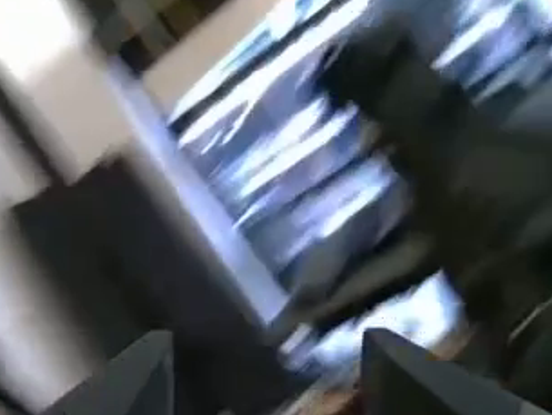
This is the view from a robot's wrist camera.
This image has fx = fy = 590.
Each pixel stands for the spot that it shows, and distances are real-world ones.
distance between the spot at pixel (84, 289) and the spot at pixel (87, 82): 1.32 m
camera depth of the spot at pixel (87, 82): 3.61 m
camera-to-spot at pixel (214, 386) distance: 0.74 m
